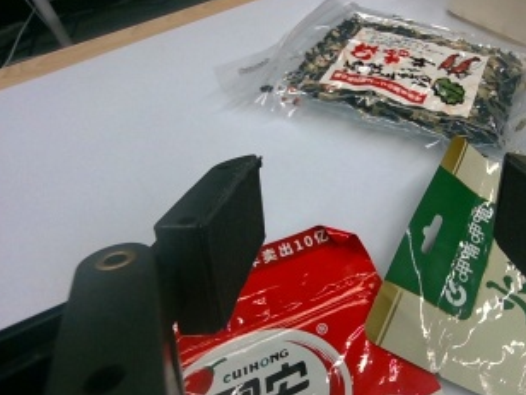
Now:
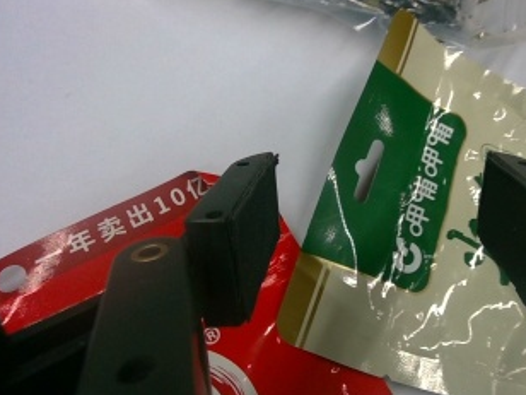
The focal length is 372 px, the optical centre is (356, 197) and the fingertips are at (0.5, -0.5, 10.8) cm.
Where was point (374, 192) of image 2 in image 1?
[435, 248]
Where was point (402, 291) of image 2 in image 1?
[451, 317]
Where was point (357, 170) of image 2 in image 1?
[424, 232]
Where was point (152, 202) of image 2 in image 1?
[293, 242]
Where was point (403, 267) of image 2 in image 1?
[453, 301]
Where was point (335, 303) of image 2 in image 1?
[404, 317]
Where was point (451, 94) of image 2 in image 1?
[492, 190]
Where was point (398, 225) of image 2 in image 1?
[450, 271]
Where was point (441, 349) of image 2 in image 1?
[479, 365]
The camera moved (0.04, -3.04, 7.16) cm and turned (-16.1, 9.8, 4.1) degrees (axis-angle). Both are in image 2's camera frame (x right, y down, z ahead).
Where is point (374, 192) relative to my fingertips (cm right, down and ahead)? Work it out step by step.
Match in image 1: (435, 248)
Lens distortion: small
With the camera's turn undone = (435, 248) rotated by (16.1, -9.8, -4.1) degrees = (370, 139)
Parallax in y = 139 - 192 = -53 px
Pixels from centre = 139 - 197 = -58 px
Depth = (focal length × move down - pixels from centre × move ahead) / parallax = (372 × (-3.04) - (-58) × 7.16) / (-53) = (-1130.88 - (-415.28)) / (-53) = -715.6 / (-53) = 13.5 cm
Right of the camera = (x - centre x) × depth / focal length = (374 - 356) × 13.5 / 372 = 0.7 cm
Down from the camera = (y - centre y) × depth / focal length = (192 - 197) × 13.5 / 372 = -0.2 cm
Offset = (right, down, depth) - fingertips = (0.7, -0.2, 13.5) - (0.5, -0.5, 10.8) = (0.2, 0.3, 2.7) cm
Would the fingertips close on that exact spot? no
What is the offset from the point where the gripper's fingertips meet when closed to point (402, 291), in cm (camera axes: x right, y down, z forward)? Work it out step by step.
Match in image 1: (451, 317)
Lens distortion: small
With the camera's turn undone = (451, 317) rotated by (16.1, -9.8, -4.1) degrees = (386, 202)
Parallax in y = 202 - 291 = -89 px
Pixels from centre = 202 - 197 = 5 px
Depth = (focal length × move down - pixels from centre × move ahead) / parallax = (372 × (-3.04) - 5 × 7.16) / (-89) = (-1130.88 - 35.8) / (-89) = -1166.68 / (-89) = 13.1 cm
Right of the camera = (x - centre x) × depth / focal length = (402 - 356) × 13.1 / 372 = 1.6 cm
Down from the camera = (y - centre y) × depth / focal length = (291 - 197) × 13.1 / 372 = 3.3 cm
Offset = (right, down, depth) - fingertips = (1.6, 3.3, 13.1) - (0.5, -0.5, 10.8) = (1.1, 3.8, 2.3) cm
Would the fingertips close on that exact spot? no
